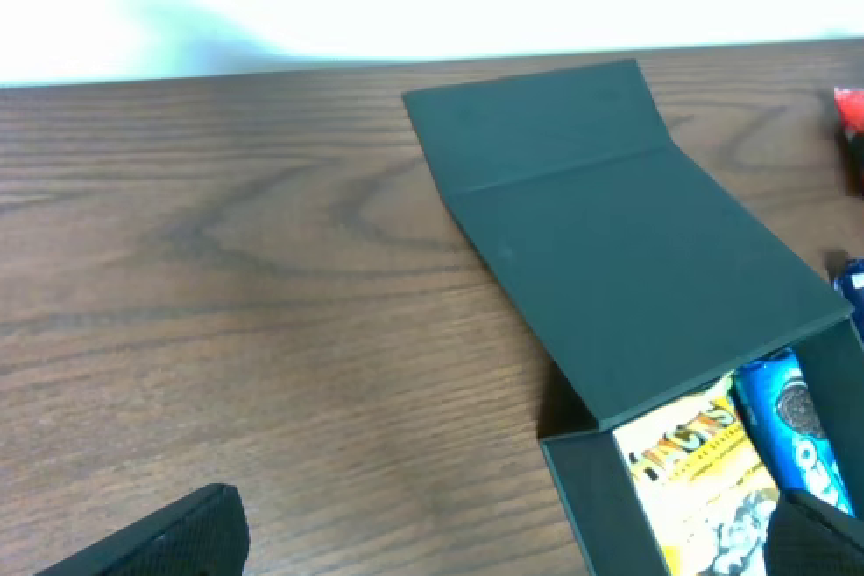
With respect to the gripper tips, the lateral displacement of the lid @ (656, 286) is 9cm right.
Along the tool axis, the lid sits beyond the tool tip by 24cm.
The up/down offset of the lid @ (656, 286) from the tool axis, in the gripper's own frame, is 6cm down.
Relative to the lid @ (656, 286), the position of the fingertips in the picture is lower.
